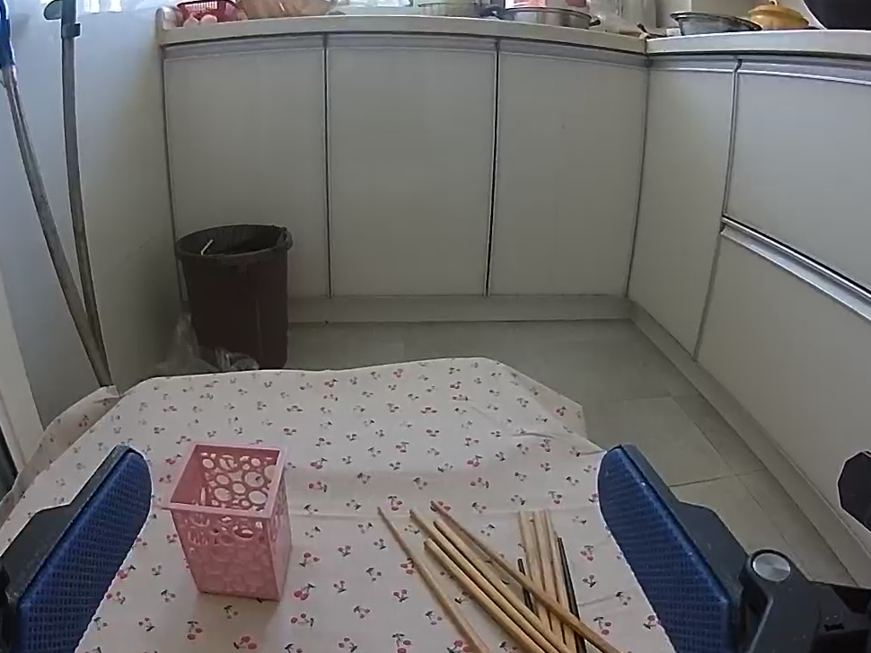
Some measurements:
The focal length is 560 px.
> is the dark bin thinner than 40cm across
Yes or no?
Yes
> Calculate the distance from the pink perforated holder at (230, 541) to the bamboo chopstick at (568, 617). (Unit: cm)
25.1cm
> The bamboo chopstick at (568, 617) or the dark bin: which one is farther away from the camera?
The dark bin
